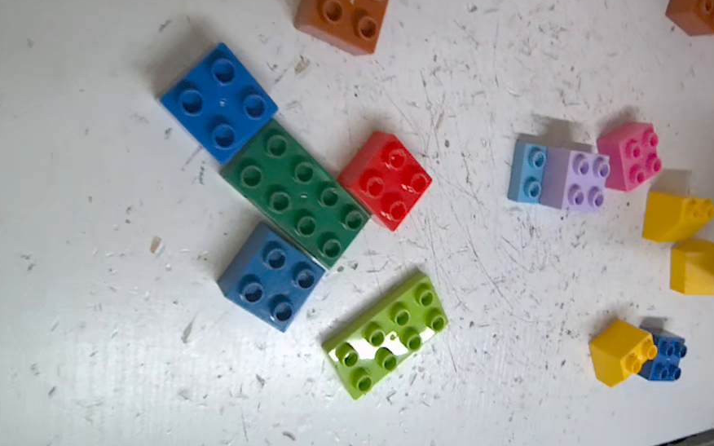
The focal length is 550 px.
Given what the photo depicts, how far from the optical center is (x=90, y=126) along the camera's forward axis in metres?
0.221

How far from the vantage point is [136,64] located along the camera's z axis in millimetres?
223

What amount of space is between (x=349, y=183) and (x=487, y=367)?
147 millimetres

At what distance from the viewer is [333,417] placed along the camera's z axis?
0.941ft

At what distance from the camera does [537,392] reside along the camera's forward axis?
343mm

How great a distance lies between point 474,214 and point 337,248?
86mm

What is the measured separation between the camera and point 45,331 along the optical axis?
22.9 cm

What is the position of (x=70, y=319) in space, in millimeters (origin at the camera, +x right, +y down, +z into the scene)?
(-109, 35, 231)

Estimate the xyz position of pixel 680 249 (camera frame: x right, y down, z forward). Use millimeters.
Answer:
(237, 18, 367)

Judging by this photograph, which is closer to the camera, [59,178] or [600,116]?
[59,178]

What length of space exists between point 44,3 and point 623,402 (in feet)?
1.324

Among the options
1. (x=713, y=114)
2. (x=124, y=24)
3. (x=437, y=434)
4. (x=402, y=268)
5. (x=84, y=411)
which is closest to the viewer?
(x=124, y=24)

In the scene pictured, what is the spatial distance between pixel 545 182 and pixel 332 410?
16.3 centimetres

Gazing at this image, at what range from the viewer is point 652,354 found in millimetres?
336

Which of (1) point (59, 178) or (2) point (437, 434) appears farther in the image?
(2) point (437, 434)

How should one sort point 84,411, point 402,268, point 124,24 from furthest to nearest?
point 402,268, point 84,411, point 124,24

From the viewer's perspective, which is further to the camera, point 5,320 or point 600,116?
point 600,116

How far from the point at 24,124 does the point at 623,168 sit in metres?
0.296

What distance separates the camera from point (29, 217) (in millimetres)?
220

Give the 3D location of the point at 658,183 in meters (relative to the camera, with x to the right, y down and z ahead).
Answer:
(0.212, -0.025, 0.353)

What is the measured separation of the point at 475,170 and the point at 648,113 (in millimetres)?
143

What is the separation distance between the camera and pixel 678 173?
1.183ft

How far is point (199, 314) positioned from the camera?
0.250 m
